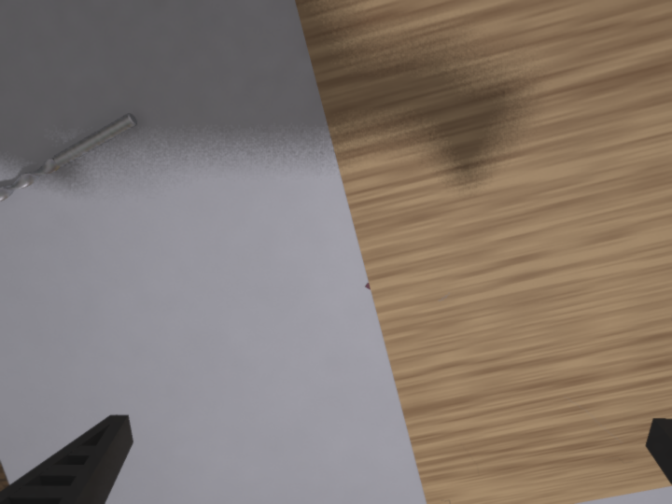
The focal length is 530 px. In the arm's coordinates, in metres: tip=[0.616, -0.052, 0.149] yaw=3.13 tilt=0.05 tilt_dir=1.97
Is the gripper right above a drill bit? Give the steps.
Drill bit: at (72, 153)
Spot straight below the gripper: (364, 254)
Error right in the picture ≈ -0.091 m
Error up in the picture ≈ 0.036 m
Picture right, in the arm's axes = (cos(yaw), sin(yaw)) = (cos(3.13), sin(3.13)) = (-1.000, 0.012)
Picture up, in the arm's axes = (-sin(yaw), cos(yaw)) = (-0.012, -1.000)
Move = error right · picture right + error up · picture up = -0.091 · (-1.000, 0.012) + 0.036 · (-0.012, -1.000) = (0.091, -0.037) m
New position = tip + move = (0.616, -0.052) + (0.091, -0.037) = (0.707, -0.089) m
Length of the move = √(0.091² + (-0.037)²) = 0.098 m
Lined up (within 0.02 m)? 0.098 ≥ 0.02, so no
